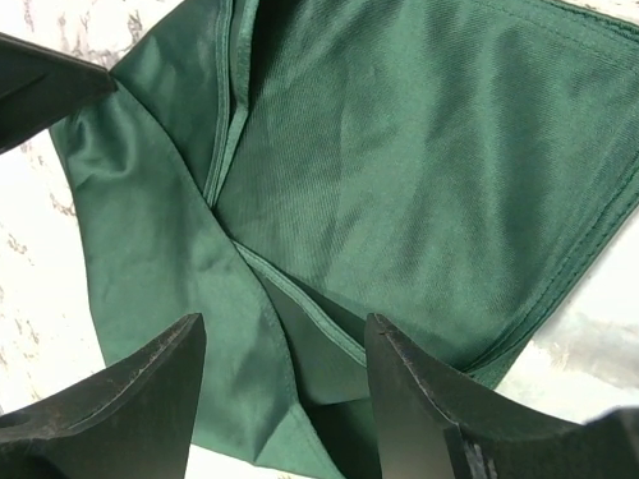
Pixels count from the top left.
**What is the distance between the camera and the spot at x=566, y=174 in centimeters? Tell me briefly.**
The spot at x=566, y=174 sits about 16.1 centimeters away.

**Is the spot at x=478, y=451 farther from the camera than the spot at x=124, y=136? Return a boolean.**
false

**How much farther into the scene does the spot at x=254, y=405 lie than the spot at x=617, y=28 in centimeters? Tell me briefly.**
Something like 11.1 centimeters.

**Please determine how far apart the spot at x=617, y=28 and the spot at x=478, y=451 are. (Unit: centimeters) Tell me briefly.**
I get 14.8 centimeters.

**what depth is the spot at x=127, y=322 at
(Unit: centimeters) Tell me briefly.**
34.1 centimeters from the camera.

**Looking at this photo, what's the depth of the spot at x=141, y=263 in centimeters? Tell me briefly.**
Somewhere near 32.2 centimeters.

